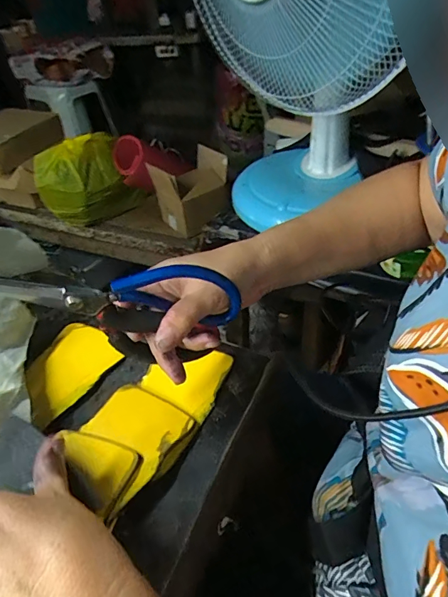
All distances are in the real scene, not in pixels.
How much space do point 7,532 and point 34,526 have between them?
0.013 m

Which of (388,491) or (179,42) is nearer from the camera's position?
(388,491)

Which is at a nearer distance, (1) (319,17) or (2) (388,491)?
(2) (388,491)

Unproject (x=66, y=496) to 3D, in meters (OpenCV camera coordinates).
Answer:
(-0.092, 0.116, 0.243)

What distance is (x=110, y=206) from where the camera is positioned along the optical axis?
1111mm

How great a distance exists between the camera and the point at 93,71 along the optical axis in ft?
6.179

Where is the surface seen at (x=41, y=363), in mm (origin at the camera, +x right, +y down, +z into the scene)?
(-187, 67, 426)

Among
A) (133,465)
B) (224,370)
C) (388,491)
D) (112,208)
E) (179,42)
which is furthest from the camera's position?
(179,42)

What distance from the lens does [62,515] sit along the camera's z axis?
0.715 feet

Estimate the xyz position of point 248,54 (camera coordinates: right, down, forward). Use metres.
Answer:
(0.033, -0.329, 0.560)

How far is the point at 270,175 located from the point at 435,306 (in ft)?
1.824

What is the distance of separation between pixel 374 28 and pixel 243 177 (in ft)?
1.192

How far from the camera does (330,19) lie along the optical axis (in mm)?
444

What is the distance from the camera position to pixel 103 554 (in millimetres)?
205

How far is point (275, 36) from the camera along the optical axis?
1.653ft

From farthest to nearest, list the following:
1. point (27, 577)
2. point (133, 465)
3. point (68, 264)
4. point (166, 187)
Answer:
point (68, 264) → point (166, 187) → point (133, 465) → point (27, 577)

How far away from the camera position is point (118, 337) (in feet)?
1.050

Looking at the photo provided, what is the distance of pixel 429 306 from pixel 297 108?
42.0 centimetres

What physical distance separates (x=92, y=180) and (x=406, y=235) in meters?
0.834

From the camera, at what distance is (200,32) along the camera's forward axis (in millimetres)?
1751

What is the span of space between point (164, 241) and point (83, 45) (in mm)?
1216

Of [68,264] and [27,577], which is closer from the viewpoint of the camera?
[27,577]

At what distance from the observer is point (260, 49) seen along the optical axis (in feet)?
1.747
